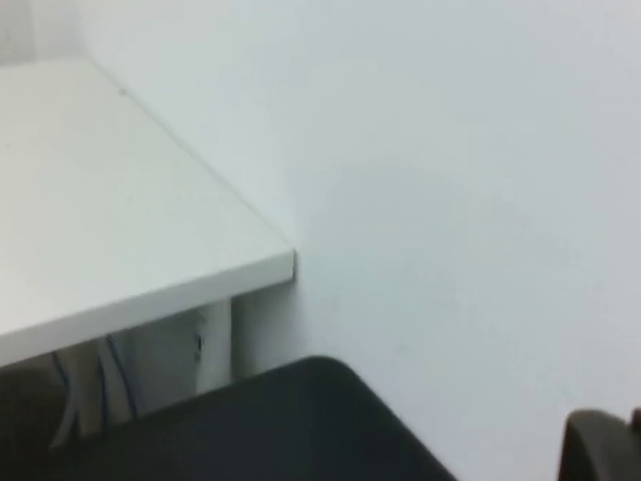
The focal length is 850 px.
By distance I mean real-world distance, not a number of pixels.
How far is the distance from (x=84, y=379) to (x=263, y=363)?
1.559 feet

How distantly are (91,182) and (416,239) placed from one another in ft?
1.506

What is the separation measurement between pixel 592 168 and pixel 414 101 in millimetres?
147

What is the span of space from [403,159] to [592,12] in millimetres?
194

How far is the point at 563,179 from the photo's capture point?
475 millimetres

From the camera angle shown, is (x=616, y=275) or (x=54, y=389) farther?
(x=54, y=389)

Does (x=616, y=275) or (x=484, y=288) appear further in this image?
(x=484, y=288)

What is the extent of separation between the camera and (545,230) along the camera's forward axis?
49.5cm

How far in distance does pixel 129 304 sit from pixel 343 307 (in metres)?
0.194

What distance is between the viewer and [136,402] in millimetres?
1213

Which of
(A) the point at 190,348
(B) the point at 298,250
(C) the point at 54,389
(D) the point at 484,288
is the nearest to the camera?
(D) the point at 484,288

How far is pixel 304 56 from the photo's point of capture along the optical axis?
67.5 cm

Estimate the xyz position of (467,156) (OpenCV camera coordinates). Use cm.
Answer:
(9.1, -5.2, 53.8)

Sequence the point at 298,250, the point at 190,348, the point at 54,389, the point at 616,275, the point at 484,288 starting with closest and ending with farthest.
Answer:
the point at 616,275 < the point at 484,288 < the point at 298,250 < the point at 190,348 < the point at 54,389

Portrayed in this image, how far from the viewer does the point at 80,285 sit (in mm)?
772

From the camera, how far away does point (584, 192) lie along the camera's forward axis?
46.5 centimetres

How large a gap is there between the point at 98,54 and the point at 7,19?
0.317 metres

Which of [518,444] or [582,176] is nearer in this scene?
[582,176]

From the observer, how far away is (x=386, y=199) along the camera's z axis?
62.8cm

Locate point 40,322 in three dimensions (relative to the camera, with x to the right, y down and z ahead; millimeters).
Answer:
(-239, 70, 723)

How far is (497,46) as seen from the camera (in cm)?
49.1

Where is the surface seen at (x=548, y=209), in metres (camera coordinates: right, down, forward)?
(0.127, -0.018, 0.489)

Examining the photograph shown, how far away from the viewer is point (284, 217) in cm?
77.7
